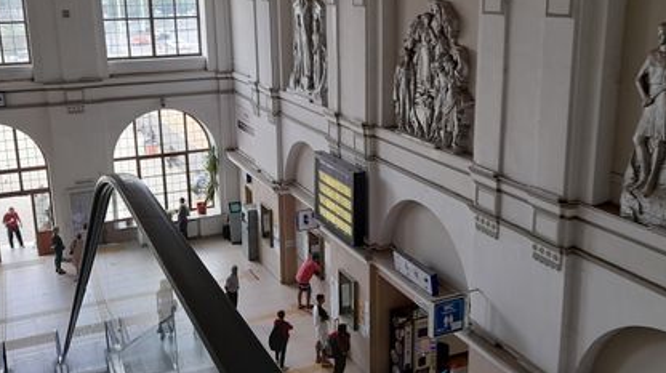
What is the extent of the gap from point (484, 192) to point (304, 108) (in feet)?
20.0

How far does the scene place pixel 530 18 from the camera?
7.06 metres

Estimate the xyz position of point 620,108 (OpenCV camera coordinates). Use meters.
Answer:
(2.68, -0.73, 6.56)

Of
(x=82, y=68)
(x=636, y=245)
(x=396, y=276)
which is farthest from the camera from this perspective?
(x=82, y=68)

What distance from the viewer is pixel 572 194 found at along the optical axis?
6877mm

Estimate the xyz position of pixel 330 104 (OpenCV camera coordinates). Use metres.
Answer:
(-0.04, -1.39, 12.00)

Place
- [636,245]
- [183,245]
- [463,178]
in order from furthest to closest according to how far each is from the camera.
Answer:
[463,178] > [636,245] > [183,245]

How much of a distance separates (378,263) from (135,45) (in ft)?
34.0

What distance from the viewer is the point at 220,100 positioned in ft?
61.9

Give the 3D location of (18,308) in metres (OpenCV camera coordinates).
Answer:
(-6.82, 2.63, 15.41)

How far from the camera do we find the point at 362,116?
10.9 metres

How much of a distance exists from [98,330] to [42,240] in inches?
333

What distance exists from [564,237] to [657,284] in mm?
1068

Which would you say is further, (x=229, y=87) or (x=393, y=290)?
(x=229, y=87)

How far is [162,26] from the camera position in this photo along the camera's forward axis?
18186 millimetres

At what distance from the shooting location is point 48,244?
59.7 ft

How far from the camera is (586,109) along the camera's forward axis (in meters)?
6.68

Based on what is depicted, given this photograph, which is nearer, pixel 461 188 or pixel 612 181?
pixel 612 181

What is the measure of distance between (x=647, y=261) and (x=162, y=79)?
14343mm

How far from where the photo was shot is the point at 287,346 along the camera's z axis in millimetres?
13359

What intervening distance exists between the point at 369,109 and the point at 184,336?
24.3 feet

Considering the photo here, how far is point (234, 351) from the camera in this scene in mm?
2198

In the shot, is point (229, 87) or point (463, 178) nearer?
point (463, 178)
